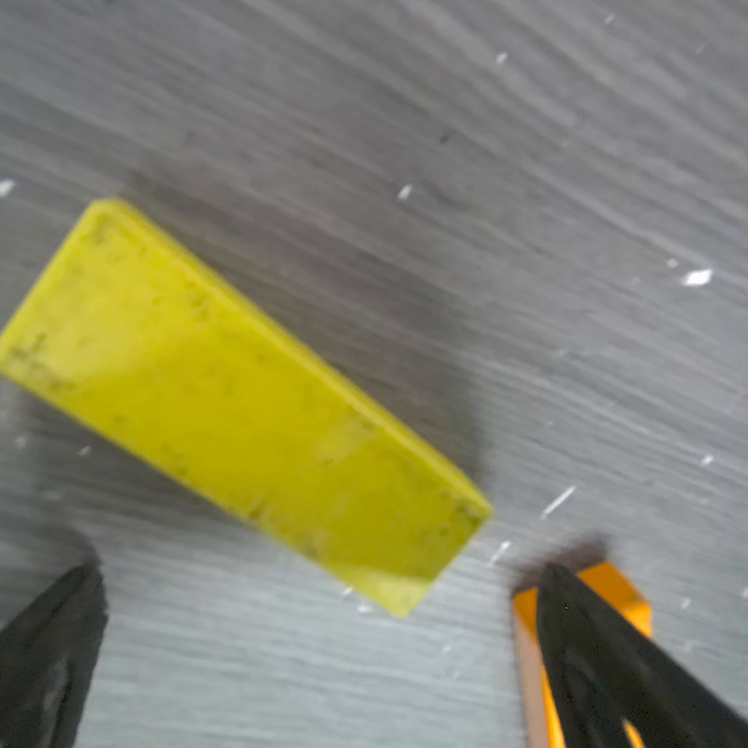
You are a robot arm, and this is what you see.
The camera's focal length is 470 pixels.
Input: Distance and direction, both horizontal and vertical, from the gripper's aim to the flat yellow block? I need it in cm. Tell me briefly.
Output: 1.2 cm to the left and 4.4 cm up should do it.
